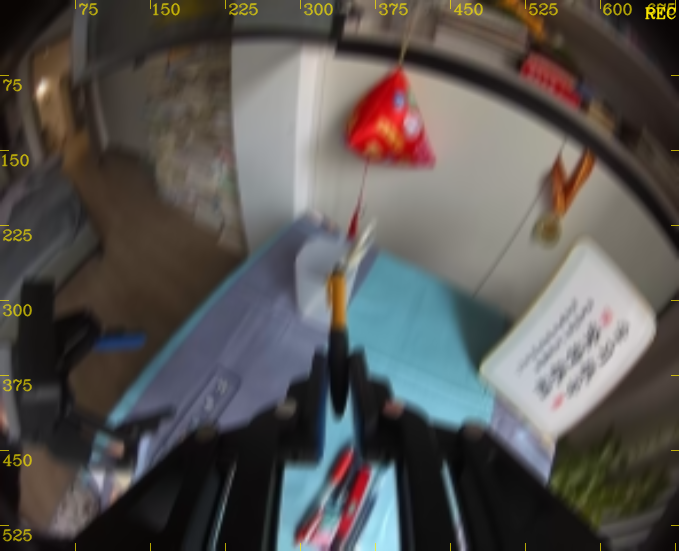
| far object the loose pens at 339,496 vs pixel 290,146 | Pixel 290,146 |
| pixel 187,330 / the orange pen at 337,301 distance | 26.9 centimeters |
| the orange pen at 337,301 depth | 14.5 centimeters |
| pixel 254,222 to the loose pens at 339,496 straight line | 81.9 centimeters |
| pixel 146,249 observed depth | 107.7 centimeters |
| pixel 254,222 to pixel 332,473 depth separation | 60.9 centimeters |
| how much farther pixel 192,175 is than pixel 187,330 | 67.9 centimeters |
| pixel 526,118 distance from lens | 30.6 centimeters |
